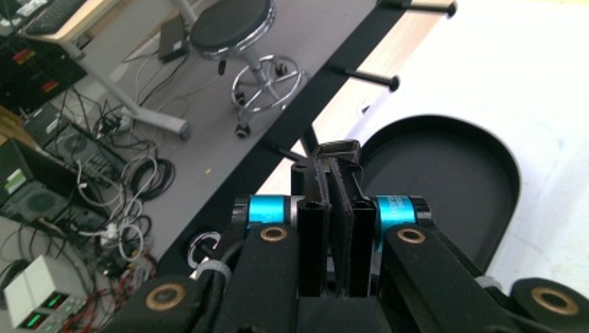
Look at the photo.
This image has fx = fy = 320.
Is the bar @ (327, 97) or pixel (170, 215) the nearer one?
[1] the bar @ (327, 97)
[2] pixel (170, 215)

1

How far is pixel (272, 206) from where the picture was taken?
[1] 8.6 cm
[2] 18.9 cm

1

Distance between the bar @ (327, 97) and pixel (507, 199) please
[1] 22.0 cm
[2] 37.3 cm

1

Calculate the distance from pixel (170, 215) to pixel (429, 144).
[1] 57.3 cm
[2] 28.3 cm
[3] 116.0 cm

3

